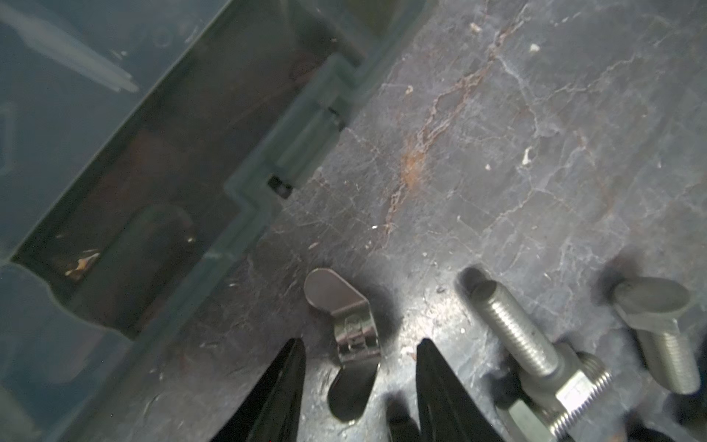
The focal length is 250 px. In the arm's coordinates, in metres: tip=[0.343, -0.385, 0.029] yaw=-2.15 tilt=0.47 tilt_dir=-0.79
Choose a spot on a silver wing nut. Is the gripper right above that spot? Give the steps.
Silver wing nut: at (354, 332)
Where the gripper would land: (354, 345)
Offset right in the image ≈ 0.001 m
Offset up in the image ≈ 0.004 m
Image right, in the arm's axes = (cos(yaw), sin(yaw)) = (cos(-2.15), sin(-2.15)) = (-0.547, -0.837)
Image up, in the arm's axes = (-sin(yaw), cos(yaw)) = (0.837, -0.547)
Move = offset right * image right + offset up * image up = 0.001 * (-0.547, -0.837) + 0.004 * (0.837, -0.547) = (0.003, -0.003) m
Target = tip + move = (0.343, -0.385) + (0.003, -0.003) = (0.346, -0.388) m
Length of the move = sqrt(0.003^2 + (-0.003)^2) = 0.004 m
Lined up (within 0.02 m)? 0.004 < 0.02, so yes
